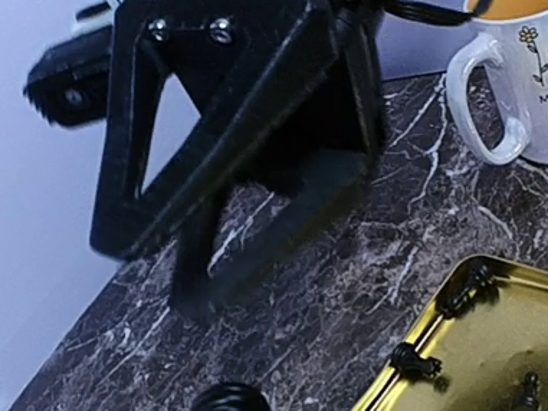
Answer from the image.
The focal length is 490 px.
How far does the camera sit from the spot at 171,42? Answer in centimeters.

Approx. 13.1 centimeters

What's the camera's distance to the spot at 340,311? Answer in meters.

Approx. 0.336 meters

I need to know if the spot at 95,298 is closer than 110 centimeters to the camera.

Yes

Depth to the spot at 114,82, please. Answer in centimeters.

Approx. 12.8 centimeters

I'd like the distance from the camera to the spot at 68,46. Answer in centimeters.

Approx. 18.2 centimeters

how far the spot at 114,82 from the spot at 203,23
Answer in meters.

Approx. 0.030 meters

